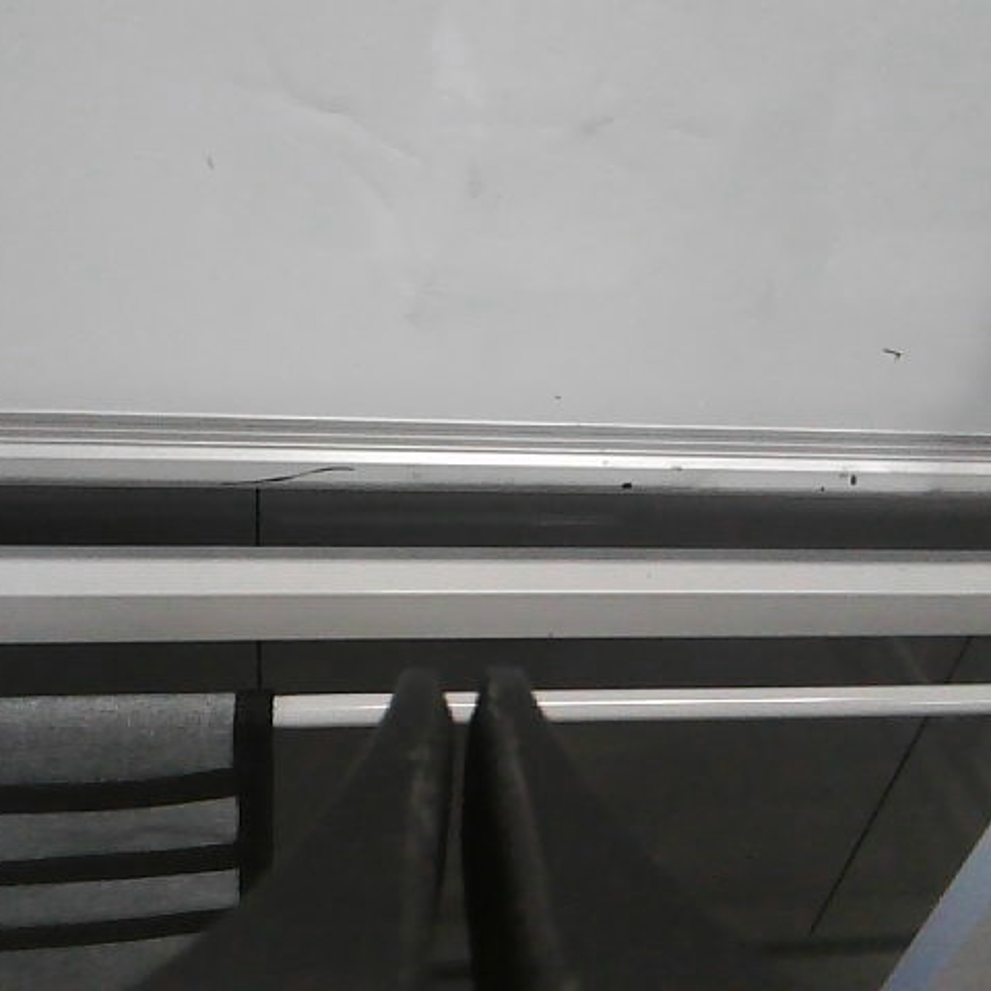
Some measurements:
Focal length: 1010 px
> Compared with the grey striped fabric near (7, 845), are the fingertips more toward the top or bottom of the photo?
Top.
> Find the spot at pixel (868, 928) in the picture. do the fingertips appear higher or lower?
Higher.
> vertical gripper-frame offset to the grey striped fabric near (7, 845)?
Down 0.161 metres.
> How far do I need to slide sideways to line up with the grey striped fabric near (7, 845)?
Left 0.145 metres.
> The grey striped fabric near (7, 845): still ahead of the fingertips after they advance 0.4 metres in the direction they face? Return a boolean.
False
